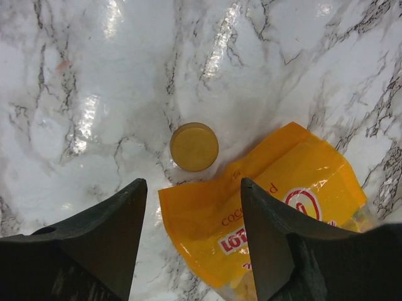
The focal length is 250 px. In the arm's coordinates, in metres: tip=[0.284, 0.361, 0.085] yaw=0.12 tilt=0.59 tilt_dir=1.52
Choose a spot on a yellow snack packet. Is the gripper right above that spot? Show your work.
Yellow snack packet: at (282, 188)
Where the gripper would land: (187, 157)
Error right in the picture ≈ 0.058 m
Error up in the picture ≈ -0.007 m
Picture right, in the arm's axes = (cos(yaw), sin(yaw)) = (cos(0.12), sin(0.12)) = (0.993, 0.120)
Picture up, in the arm's axes = (-sin(yaw), cos(yaw)) = (-0.120, 0.993)
Move = error right × picture right + error up × picture up = 0.058 × (0.993, 0.120) + (-0.007) × (-0.120, 0.993) = (0.058, 0.000) m
New position = tip + move = (0.284, 0.361) + (0.058, 0.000) = (0.342, 0.361) m
Length of the move = √(0.058² + 0.000²) = 0.058 m
Lined up (within 0.02 m)? 0.058 ≥ 0.02, so no
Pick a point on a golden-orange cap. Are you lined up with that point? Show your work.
Golden-orange cap: at (193, 147)
Where the gripper would land: (187, 157)
Error right in the picture ≈ 0.005 m
Error up in the picture ≈ 0.007 m
Picture right, in the arm's axes = (cos(yaw), sin(yaw)) = (cos(0.12), sin(0.12)) = (0.993, 0.120)
Picture up, in the arm's axes = (-sin(yaw), cos(yaw)) = (-0.120, 0.993)
Move = error right × picture right + error up × picture up = 0.005 × (0.993, 0.120) + 0.007 × (-0.120, 0.993) = (0.004, 0.008) m
New position = tip + move = (0.284, 0.361) + (0.004, 0.008) = (0.288, 0.369) m
Length of the move = √(0.004² + 0.008²) = 0.009 m
Lined up (within 0.02 m)? 0.009 < 0.02, so yes
